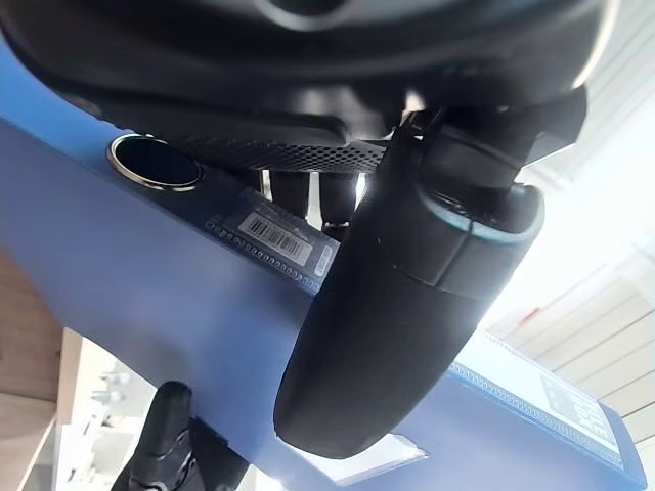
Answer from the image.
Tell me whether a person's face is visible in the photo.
No, no face is visible.
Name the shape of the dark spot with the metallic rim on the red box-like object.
It's round, but the object is blue, not red.
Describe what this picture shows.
A close-up, tilted view of black gripper parts in front of a large blue box-like object with labels on it, with pale panelling and a bright light behind.
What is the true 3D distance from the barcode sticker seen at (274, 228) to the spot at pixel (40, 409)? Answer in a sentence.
That's roughly 50.3 cm.
